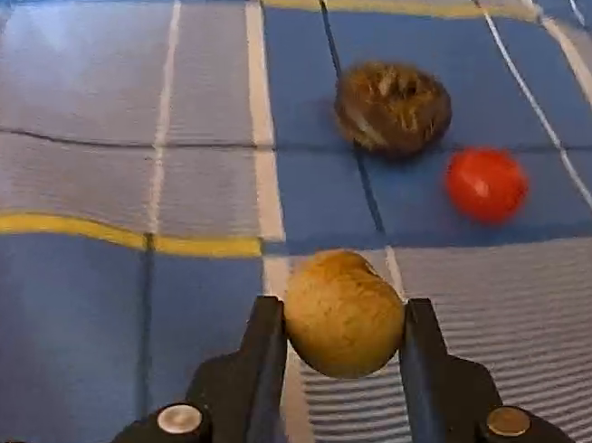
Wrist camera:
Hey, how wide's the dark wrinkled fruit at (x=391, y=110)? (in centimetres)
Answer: Roughly 4.6 centimetres.
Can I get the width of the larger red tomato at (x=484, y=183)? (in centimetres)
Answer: Something like 3.1 centimetres.
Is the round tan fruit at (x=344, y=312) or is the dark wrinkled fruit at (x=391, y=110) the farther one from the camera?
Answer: The dark wrinkled fruit is more distant.
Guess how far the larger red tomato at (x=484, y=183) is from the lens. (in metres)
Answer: I'd say 0.192 metres.
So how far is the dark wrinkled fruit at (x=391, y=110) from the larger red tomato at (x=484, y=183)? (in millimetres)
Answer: That's roughly 45 millimetres.
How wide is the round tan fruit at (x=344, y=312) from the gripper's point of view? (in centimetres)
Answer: I'd put it at 2.5 centimetres.
